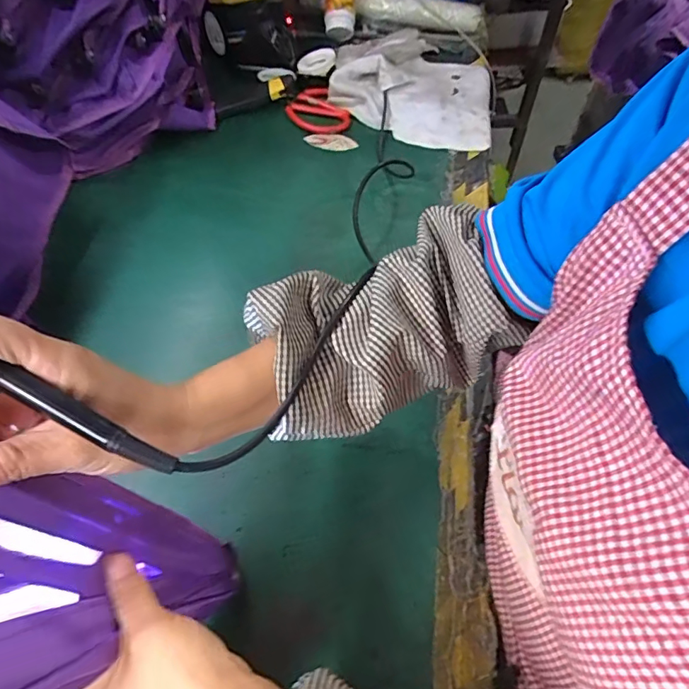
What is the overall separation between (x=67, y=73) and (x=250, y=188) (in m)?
0.252

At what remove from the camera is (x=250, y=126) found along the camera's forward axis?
0.730m

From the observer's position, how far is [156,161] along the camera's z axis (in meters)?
0.653

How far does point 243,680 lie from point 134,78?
659mm

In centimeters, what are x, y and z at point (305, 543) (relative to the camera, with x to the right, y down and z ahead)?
(-3.1, 16.0, 40.0)

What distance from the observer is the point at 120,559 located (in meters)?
0.288

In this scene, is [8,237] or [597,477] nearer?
[597,477]

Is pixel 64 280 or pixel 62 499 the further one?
pixel 64 280

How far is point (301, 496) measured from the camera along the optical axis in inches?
16.58

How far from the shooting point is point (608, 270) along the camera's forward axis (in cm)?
24.3

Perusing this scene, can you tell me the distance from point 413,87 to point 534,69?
67.9 centimetres

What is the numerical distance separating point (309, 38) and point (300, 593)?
842 millimetres

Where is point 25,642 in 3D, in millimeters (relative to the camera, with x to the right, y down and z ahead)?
(-146, 136, 227)

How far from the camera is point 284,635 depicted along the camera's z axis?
36.1 cm

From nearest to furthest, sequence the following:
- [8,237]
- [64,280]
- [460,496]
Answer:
[460,496] < [8,237] < [64,280]

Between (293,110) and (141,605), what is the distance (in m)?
0.690

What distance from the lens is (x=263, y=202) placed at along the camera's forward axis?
64.8cm

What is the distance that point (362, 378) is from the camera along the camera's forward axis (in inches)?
12.51

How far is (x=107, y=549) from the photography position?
287mm

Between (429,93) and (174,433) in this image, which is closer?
(174,433)

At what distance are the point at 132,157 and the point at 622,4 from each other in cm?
126.4

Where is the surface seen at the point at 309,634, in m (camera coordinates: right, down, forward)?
(-0.026, 0.212, 0.363)

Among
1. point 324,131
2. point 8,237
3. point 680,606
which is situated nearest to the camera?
point 680,606
